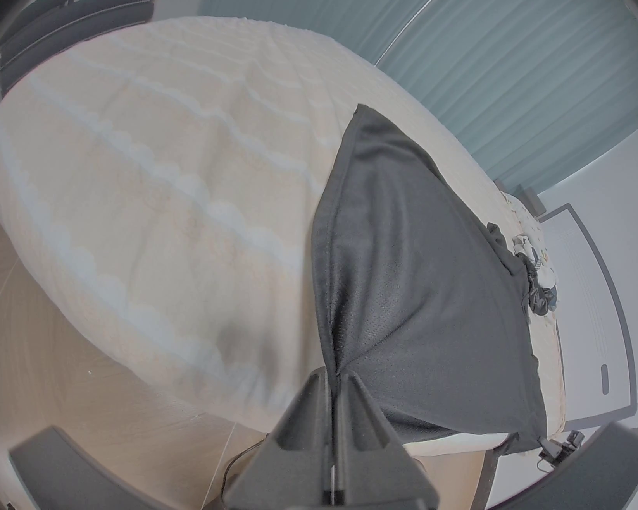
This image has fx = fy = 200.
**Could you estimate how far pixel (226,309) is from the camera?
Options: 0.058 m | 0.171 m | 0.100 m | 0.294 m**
0.100 m

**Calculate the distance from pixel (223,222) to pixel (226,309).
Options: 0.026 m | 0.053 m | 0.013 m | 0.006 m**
0.053 m

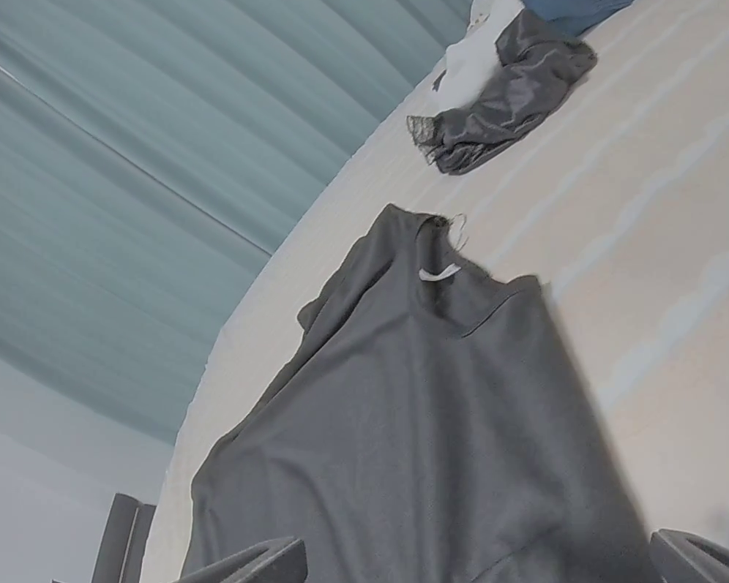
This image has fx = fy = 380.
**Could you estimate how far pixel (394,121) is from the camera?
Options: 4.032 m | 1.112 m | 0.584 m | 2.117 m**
1.112 m

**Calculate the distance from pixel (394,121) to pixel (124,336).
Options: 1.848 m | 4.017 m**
1.848 m

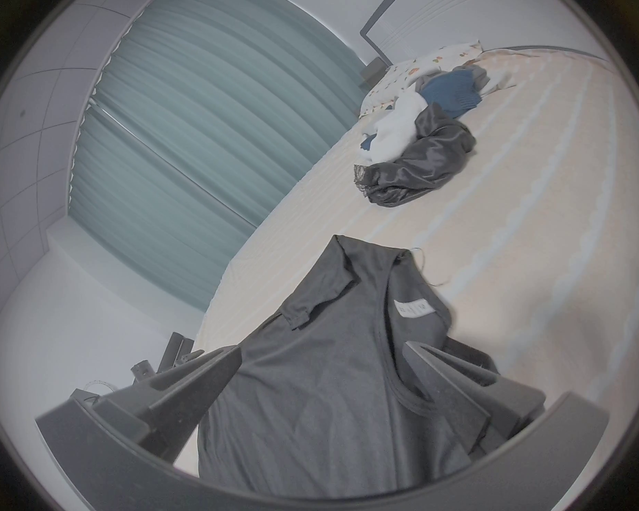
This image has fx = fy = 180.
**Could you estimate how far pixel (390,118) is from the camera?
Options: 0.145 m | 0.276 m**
0.276 m

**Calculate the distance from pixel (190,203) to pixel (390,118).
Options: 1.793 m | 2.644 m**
1.793 m

